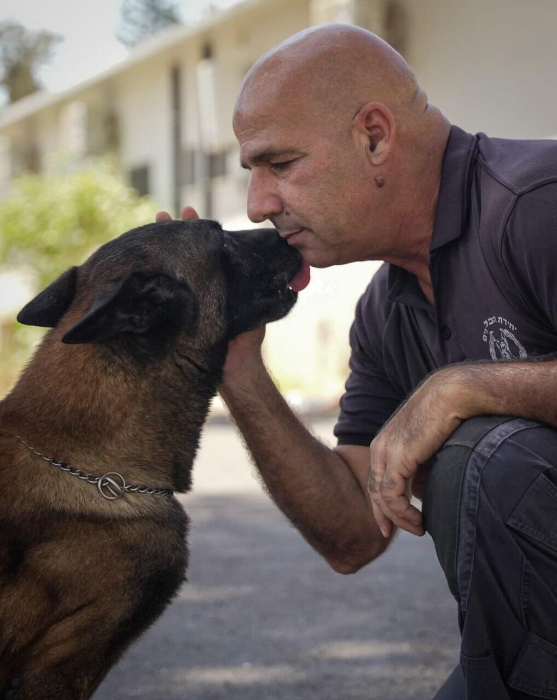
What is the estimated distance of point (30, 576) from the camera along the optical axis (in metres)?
2.50

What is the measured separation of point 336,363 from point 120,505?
10908 millimetres

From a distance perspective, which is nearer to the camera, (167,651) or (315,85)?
(315,85)

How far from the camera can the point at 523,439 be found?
2.23m

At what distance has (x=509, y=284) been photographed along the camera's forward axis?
2.64 meters

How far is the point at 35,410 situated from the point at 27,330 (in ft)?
35.3

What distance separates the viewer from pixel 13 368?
41.1 feet

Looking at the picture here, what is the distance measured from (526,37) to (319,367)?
5.35 metres

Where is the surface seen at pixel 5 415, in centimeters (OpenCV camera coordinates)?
(-78, 19, 274)

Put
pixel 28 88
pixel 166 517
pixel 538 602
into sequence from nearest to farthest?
1. pixel 538 602
2. pixel 166 517
3. pixel 28 88

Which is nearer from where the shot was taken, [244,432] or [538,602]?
[538,602]

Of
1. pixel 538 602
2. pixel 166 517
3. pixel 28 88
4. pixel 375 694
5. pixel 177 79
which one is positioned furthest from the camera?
pixel 28 88

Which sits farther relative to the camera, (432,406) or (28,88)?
(28,88)

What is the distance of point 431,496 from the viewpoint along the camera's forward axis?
2363 mm

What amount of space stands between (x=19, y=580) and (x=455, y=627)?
2.18m

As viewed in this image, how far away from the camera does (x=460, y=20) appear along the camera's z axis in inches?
470

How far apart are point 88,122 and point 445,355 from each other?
62.3ft

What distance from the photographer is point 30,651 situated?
8.16 ft

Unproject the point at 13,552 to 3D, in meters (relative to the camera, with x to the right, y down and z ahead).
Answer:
(-0.70, 0.53, 2.52)

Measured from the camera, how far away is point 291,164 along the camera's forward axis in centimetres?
299

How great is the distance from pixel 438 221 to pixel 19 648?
169cm

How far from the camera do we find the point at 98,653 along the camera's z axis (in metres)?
2.51

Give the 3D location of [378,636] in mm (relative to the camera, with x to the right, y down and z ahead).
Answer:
(415, 1192, 3982)
